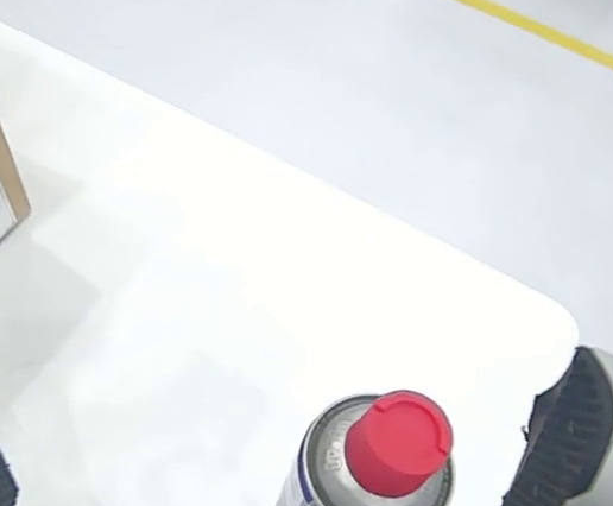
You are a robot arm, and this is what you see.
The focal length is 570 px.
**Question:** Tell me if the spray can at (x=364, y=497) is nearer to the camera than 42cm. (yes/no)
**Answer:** yes

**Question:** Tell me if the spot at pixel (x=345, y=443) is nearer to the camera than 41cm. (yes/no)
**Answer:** yes

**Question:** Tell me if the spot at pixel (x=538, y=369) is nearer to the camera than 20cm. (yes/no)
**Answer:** no

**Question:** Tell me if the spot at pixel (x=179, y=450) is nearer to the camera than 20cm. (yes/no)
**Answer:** no

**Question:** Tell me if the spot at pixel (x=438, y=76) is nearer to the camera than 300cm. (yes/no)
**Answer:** yes

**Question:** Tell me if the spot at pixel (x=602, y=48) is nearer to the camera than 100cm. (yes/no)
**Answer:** no

